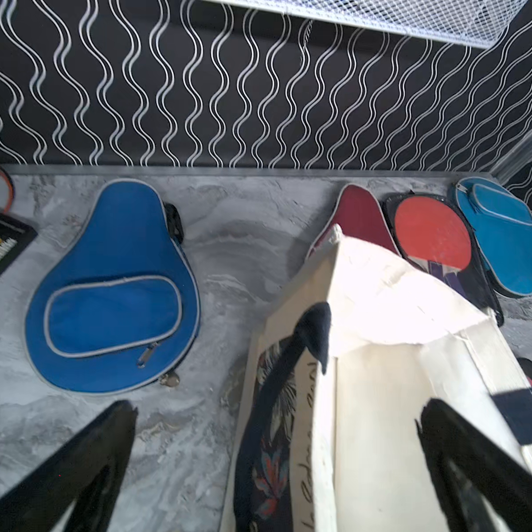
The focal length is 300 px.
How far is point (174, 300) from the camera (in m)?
0.380
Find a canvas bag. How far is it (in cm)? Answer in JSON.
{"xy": [345, 464], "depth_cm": 31.6}
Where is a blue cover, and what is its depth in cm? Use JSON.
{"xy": [115, 302], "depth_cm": 36.0}
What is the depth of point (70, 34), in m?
0.379
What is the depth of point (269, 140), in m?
0.575
